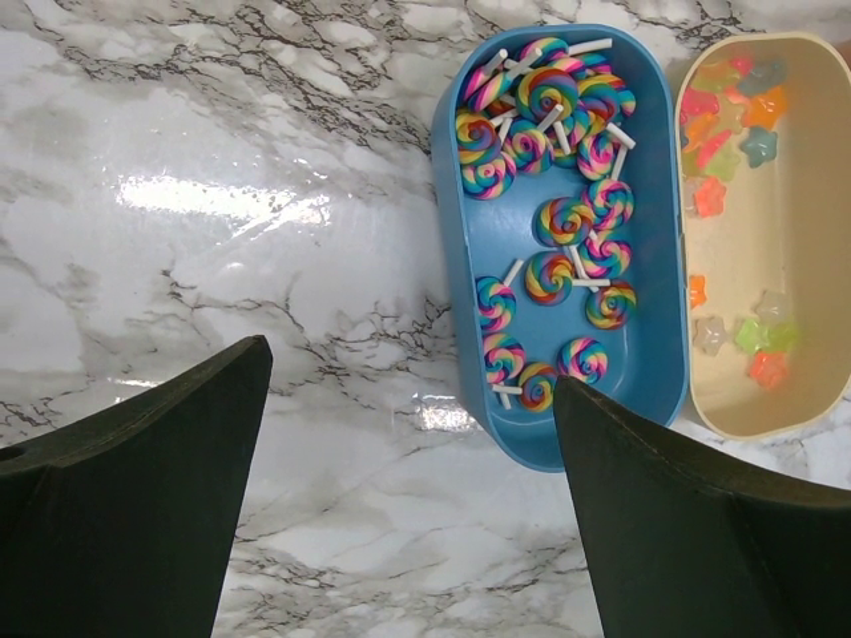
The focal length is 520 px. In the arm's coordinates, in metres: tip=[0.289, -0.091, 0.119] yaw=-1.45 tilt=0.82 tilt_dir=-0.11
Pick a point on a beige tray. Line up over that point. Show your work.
Beige tray: pixel (781, 235)
Spot straight below the gripper: (363, 345)
Offset right in the image ≈ 0.232 m
Offset up in the image ≈ 0.055 m
Image right, in the arm's axes = (cos(yaw), sin(yaw)) = (cos(-1.45), sin(-1.45)) = (0.121, -0.993)
Image up, in the arm's axes = (-sin(yaw), cos(yaw)) = (0.993, 0.121)
Move = offset right × image right + offset up × image up = 0.232 × (0.121, -0.993) + 0.055 × (0.993, 0.121) = (0.083, -0.224) m
Target = tip + move = (0.289, -0.091) + (0.083, -0.224) = (0.372, -0.315) m
Distance to move = √(0.083² + (-0.224)²) = 0.239 m
Already lined up (within 0.02 m)? 0.239 ≥ 0.02, so no
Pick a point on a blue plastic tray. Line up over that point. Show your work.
Blue plastic tray: pixel (486, 233)
Spot straight below the gripper: (363, 345)
Offset right in the image ≈ 0.059 m
Offset up in the image ≈ 0.054 m
Image right, in the arm's axes = (cos(yaw), sin(yaw)) = (cos(-1.45), sin(-1.45)) = (0.121, -0.993)
Image up, in the arm's axes = (-sin(yaw), cos(yaw)) = (0.993, 0.121)
Move = offset right × image right + offset up × image up = 0.059 × (0.121, -0.993) + 0.054 × (0.993, 0.121) = (0.061, -0.052) m
Target = tip + move = (0.289, -0.091) + (0.061, -0.052) = (0.350, -0.143) m
Distance to move = √(0.061² + (-0.052)²) = 0.080 m
Already lined up (within 0.02 m)? 0.080 ≥ 0.02, so no
